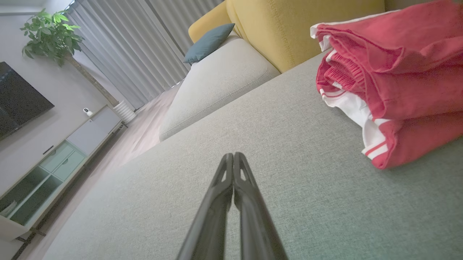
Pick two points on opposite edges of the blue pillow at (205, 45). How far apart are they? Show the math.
Real size ≈ 54.4 cm
Opposite edges: (187, 63), (230, 23)
Size in pixels = √((230 − 187)² + (63 − 23)²) = 59 px
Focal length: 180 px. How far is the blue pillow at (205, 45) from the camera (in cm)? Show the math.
Distance from the camera = focal length × real size / size in pixels = 180 × 54.4 / 59 = 166.0 cm
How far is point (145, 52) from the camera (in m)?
3.446
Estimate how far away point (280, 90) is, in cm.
36.0
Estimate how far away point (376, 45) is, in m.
0.140
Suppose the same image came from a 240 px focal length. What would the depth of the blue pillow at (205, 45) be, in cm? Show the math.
Distance from the camera = focal length × real size / size in pixels = 240 × 54.4 / 59 = 221.3 cm
